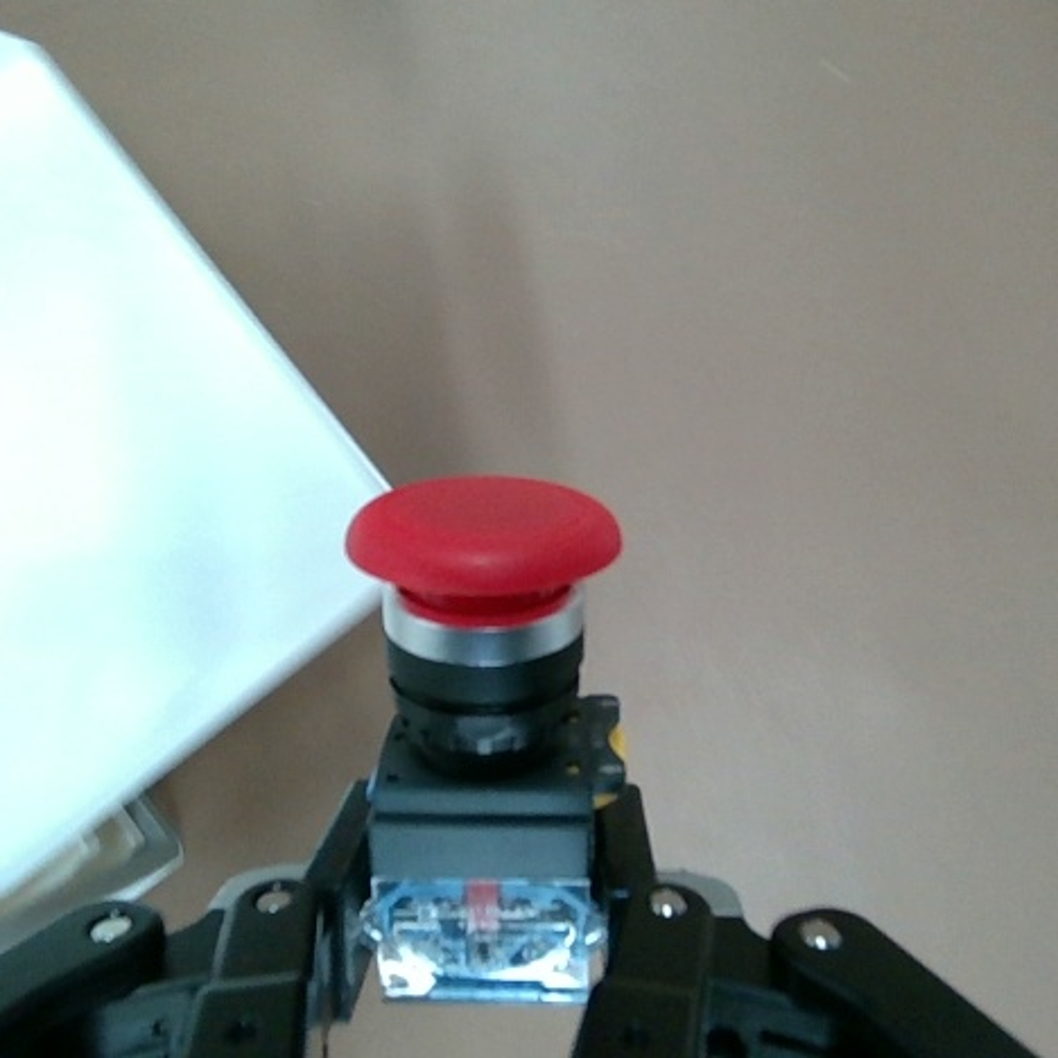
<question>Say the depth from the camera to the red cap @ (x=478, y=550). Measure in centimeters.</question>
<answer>Depth: 12.1 centimeters.</answer>
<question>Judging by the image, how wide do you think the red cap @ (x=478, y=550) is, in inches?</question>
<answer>1.6 inches</answer>
